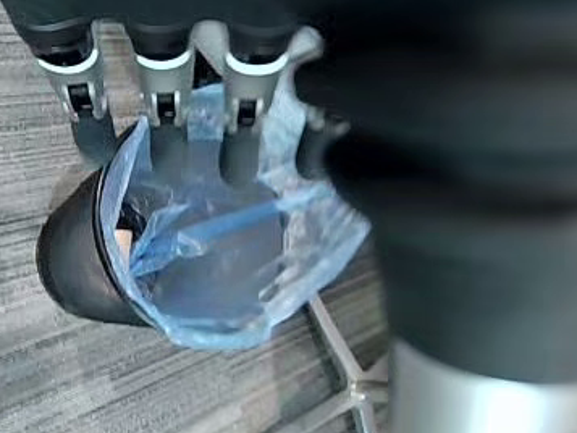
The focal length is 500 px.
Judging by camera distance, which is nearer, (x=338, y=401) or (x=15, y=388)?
(x=15, y=388)

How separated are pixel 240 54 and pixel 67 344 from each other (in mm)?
537

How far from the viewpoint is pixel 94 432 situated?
57.6 cm

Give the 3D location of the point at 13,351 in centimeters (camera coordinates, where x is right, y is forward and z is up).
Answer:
(-30.7, 53.5, -15.1)

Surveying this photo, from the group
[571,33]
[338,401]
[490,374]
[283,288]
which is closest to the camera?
[571,33]

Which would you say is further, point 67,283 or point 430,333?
point 67,283

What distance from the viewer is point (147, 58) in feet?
0.471

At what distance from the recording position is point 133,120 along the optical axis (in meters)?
0.660

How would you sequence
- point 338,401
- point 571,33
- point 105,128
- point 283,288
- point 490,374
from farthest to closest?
point 338,401 → point 283,288 → point 105,128 → point 490,374 → point 571,33

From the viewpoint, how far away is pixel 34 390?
0.542 m

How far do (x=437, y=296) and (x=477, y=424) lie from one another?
22 mm

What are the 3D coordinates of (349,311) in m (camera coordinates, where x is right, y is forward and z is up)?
(0.102, 0.851, -0.159)

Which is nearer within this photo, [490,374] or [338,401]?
[490,374]

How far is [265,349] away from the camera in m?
0.740

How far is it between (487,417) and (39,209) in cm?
59.6

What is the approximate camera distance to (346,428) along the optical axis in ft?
2.651

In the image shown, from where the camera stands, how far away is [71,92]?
15.2 centimetres

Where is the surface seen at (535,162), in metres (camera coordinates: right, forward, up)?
(0.024, 0.052, 0.005)

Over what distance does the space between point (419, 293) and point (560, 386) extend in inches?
0.81

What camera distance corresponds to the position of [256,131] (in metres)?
0.177

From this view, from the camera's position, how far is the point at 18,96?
0.573 m
